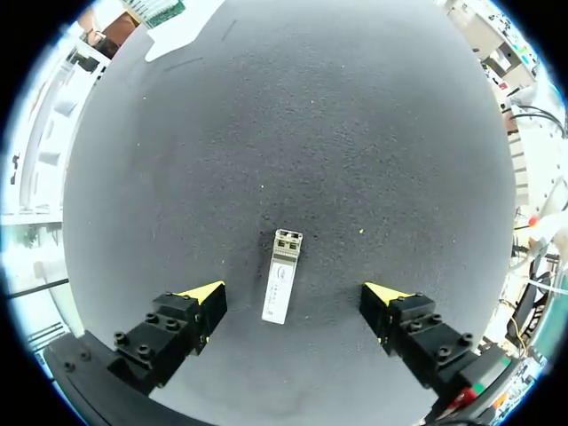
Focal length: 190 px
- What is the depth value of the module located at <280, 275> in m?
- 0.095m.
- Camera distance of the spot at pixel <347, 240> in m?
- 0.100m.
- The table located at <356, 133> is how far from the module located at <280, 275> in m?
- 0.093m.
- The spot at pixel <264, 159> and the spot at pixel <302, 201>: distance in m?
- 0.033m.
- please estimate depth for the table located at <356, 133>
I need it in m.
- 0.100m.
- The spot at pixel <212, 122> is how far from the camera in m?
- 0.106m.
